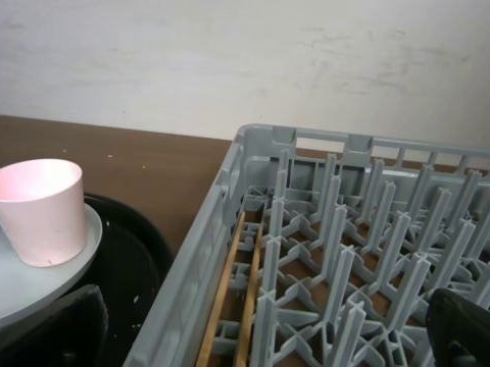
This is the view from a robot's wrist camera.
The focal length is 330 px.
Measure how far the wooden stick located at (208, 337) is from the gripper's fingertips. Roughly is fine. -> 18 centimeters
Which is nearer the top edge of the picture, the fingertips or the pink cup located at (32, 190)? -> the pink cup located at (32, 190)
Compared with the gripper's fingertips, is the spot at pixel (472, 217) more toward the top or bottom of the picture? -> top
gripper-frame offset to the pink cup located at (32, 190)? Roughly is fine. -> 23 centimeters to the left / 7 centimeters down / 21 centimeters forward
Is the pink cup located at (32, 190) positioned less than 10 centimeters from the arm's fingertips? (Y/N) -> N
